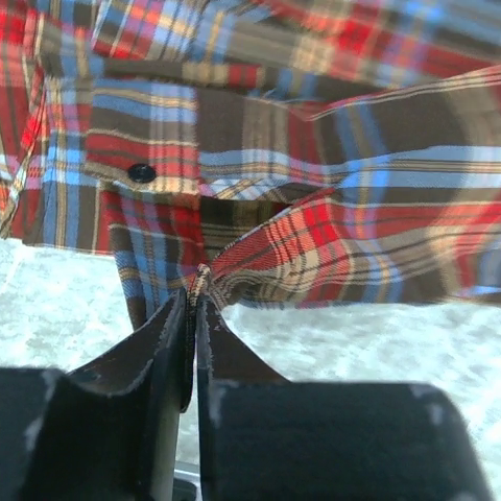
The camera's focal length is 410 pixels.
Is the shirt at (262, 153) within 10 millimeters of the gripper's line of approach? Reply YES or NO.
NO.
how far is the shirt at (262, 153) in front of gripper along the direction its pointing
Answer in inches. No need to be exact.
3
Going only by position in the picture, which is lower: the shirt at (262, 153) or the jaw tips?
The jaw tips.
